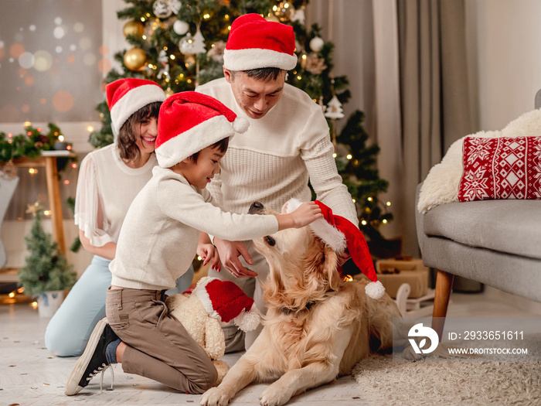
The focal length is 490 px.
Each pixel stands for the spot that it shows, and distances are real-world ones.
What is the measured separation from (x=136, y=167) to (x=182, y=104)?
66 cm

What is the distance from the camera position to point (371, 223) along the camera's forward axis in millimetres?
3084

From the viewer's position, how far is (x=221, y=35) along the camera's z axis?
2938mm

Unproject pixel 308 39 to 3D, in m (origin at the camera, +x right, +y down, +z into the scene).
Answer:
(0.23, -0.99, 2.95)

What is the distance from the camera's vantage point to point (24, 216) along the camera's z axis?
136 inches

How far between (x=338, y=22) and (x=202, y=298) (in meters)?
2.71

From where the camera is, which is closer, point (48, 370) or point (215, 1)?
point (48, 370)

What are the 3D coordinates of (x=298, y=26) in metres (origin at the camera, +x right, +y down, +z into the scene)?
(0.17, -1.05, 2.89)

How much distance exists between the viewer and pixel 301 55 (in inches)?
115

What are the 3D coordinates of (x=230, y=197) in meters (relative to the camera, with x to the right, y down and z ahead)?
(-0.16, -0.02, 1.99)

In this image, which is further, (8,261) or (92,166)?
(8,261)

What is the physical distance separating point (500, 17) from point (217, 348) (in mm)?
2748

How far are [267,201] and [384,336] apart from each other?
697mm

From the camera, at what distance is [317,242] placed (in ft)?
4.90

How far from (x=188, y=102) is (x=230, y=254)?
531 millimetres

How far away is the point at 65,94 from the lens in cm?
351

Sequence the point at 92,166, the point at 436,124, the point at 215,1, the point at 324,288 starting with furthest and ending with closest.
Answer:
the point at 436,124, the point at 215,1, the point at 92,166, the point at 324,288

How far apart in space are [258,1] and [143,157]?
1.23 meters

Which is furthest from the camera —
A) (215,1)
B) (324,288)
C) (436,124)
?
(436,124)

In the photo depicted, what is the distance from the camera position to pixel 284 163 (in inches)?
76.2

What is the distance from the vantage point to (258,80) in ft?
5.49

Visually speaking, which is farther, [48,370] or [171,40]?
[171,40]

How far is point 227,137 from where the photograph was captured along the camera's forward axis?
4.91 ft
